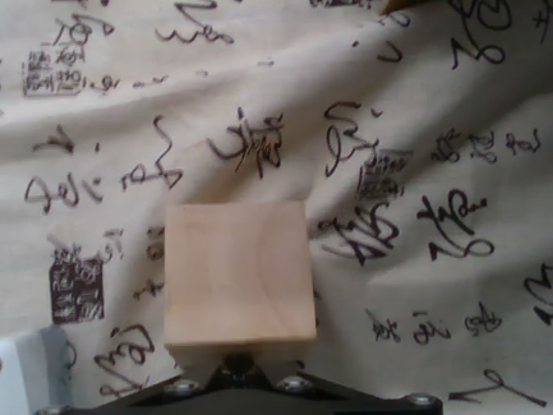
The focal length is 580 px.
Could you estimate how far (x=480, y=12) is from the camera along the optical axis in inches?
12.77

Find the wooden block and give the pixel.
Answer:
(238, 289)

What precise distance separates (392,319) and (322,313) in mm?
37

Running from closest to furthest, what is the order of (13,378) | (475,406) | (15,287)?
(13,378)
(15,287)
(475,406)

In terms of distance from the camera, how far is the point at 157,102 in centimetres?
30.1

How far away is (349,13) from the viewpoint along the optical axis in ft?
1.041

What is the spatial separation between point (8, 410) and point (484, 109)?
27.2 cm

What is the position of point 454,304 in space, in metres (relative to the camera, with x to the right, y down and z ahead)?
(0.093, 0.051, 0.309)

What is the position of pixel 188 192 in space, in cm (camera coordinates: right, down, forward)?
(-4.5, -0.8, 29.5)

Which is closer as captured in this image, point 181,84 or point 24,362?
point 24,362

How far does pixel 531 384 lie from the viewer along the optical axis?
0.310 metres

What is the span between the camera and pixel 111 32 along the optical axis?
30.4 centimetres

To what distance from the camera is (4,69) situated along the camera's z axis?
11.60 inches

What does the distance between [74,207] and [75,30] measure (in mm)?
95

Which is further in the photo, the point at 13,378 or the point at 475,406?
the point at 475,406

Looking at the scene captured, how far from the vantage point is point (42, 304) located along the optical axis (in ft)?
0.926

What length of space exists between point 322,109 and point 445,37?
0.079m

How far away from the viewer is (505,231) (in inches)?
12.44
